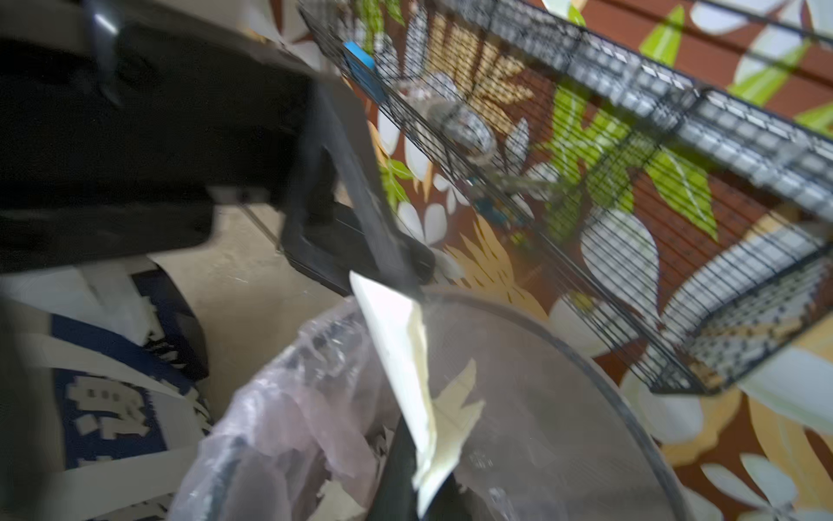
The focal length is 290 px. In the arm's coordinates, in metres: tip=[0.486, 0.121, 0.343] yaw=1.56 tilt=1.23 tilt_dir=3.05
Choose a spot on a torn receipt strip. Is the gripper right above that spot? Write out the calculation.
Torn receipt strip: at (441, 422)
Going straight down, the gripper lands at: (416, 426)
Error right in the image: about 0.004 m
Error up in the image: about -0.002 m
Image right, in the arm's axes = (cos(yaw), sin(yaw)) = (cos(1.56), sin(1.56)) = (0.011, 1.000)
Image up, in the arm's axes = (-sin(yaw), cos(yaw)) = (-1.000, 0.011)
Move = error right * image right + error up * image up = 0.004 * (0.011, 1.000) + (-0.002) * (-1.000, 0.011) = (0.002, 0.004) m
Goal = tip + move = (0.486, 0.121) + (0.002, 0.004) = (0.488, 0.125) m
Length of the move = sqrt(0.002^2 + 0.004^2) = 0.004 m
Lined up (within 0.02 m)? 0.004 < 0.02, so yes
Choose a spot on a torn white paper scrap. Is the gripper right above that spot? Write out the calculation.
Torn white paper scrap: at (334, 502)
Going straight down, the gripper lands at: (416, 426)
Error right in the image: about -0.022 m
Error up in the image: about -0.004 m
Image right, in the arm's axes = (cos(yaw), sin(yaw)) = (cos(1.56), sin(1.56)) = (0.011, 1.000)
Image up, in the arm's axes = (-sin(yaw), cos(yaw)) = (-1.000, 0.011)
Move = error right * image right + error up * image up = -0.022 * (0.011, 1.000) + (-0.004) * (-1.000, 0.011) = (0.004, -0.022) m
Goal = tip + move = (0.486, 0.121) + (0.004, -0.022) = (0.490, 0.099) m
Length of the move = sqrt(0.004^2 + (-0.022)^2) = 0.022 m
Lined up (within 0.02 m)? 0.022 >= 0.02, so no
